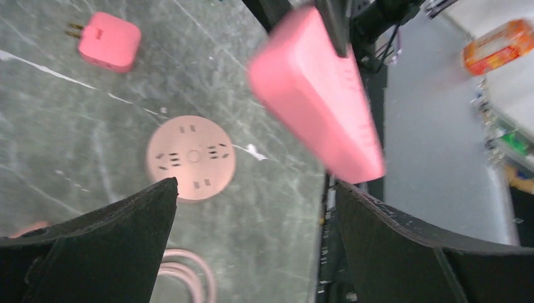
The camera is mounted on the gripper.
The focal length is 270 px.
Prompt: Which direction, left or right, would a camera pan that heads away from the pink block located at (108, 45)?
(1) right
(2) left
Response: (1)

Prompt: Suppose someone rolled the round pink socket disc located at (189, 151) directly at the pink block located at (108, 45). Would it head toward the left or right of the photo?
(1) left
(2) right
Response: (1)

